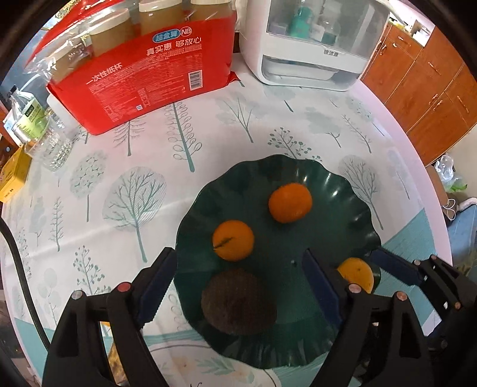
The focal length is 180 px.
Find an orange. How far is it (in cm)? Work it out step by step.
Position in the image: (290, 202)
Endpoints: (270, 212), (310, 193)
Size in the image = sqrt((310 - 270)**2 + (212 - 193)**2) = 44 px
Actual size ~ 4.7 cm
Distance from the camera = focal length * actual size / size in the image = 180 * 4.7 / 44 = 19.2 cm
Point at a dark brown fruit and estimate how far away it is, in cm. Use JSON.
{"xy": [237, 305], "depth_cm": 12.6}
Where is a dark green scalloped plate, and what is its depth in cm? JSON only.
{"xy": [337, 227], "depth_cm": 19.7}
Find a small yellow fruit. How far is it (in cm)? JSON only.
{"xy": [355, 270], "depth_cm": 14.5}
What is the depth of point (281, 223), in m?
0.198
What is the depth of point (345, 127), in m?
0.272
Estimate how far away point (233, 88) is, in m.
0.287
